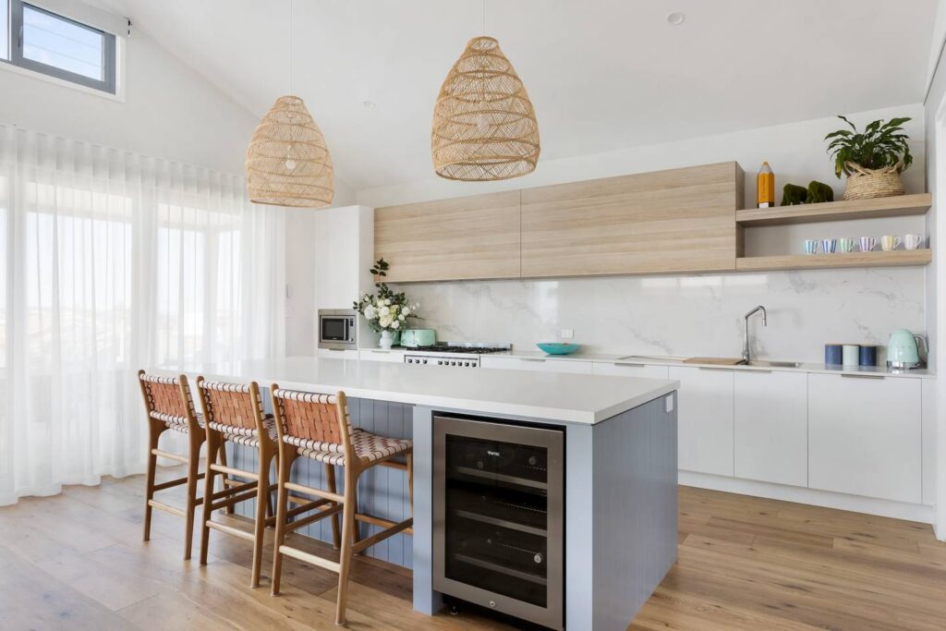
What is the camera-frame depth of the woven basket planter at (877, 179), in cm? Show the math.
Edge pixels: (844, 185), (904, 185)
Physical size across the line of sight ≈ 35.0 cm
Size in pixels = 904 - 844 = 60 px
Focal length ≈ 580 px
Depth = focal length * physical size / size in pixels = 580 * 35.0 / 60 = 338.3 cm
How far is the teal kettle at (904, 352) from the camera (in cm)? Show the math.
Edge pixels: (906, 329), (906, 369)
Physical size across the line of sight ≈ 23.1 cm
Size in pixels = 369 - 329 = 40 px
Depth = focal length * physical size / size in pixels = 580 * 23.1 / 40 = 334.9 cm
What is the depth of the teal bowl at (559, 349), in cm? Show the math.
Edge pixels: (537, 346), (581, 346)
Physical size across the line of sight ≈ 35.0 cm
Size in pixels = 581 - 537 = 44 px
Depth = focal length * physical size / size in pixels = 580 * 35.0 / 44 = 461.4 cm
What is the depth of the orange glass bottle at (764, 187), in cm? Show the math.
Edge pixels: (766, 161), (765, 208)
Physical size across the line of sight ≈ 30.2 cm
Size in pixels = sqrt((766 - 765)^2 + (208 - 161)^2) = 47 px
Depth = focal length * physical size / size in pixels = 580 * 30.2 / 47 = 372.7 cm
